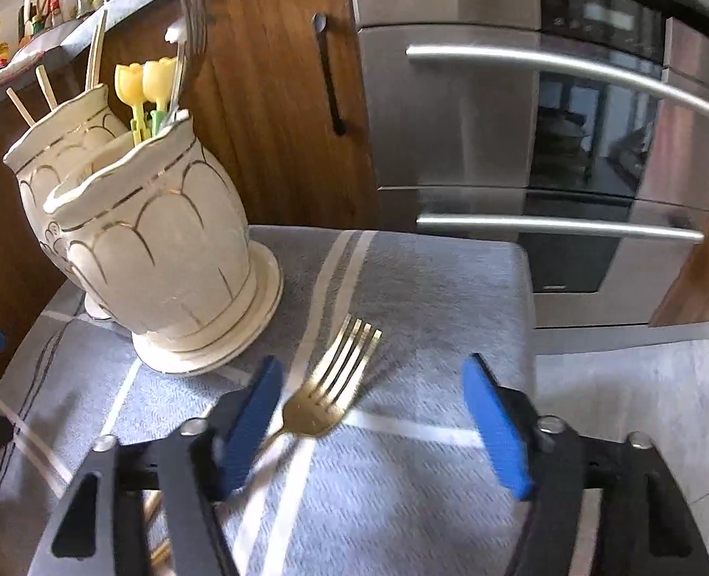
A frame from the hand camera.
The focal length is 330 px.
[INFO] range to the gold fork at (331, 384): 0.150 meters
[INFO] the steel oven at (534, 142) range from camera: 0.336 meters
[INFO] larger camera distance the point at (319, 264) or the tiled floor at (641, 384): the tiled floor at (641, 384)
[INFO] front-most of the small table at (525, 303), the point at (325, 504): the point at (325, 504)
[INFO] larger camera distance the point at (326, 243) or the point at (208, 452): the point at (326, 243)
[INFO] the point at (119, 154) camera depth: 0.132 meters
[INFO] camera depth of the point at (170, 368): 0.143 meters
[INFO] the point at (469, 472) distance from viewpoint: 0.113 meters
